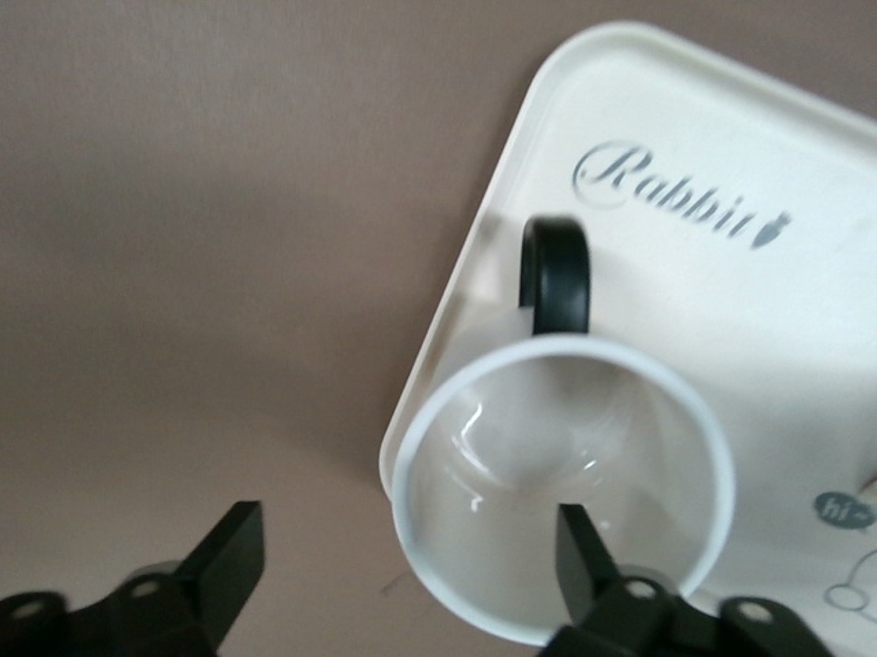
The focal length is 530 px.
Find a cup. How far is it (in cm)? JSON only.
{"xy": [543, 414], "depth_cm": 23.1}
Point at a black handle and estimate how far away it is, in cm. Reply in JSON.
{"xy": [555, 263], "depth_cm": 15.0}
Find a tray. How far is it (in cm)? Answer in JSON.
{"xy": [720, 185], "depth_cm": 20.7}
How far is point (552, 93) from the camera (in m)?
0.202
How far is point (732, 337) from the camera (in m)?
0.220
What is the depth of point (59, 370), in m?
0.246
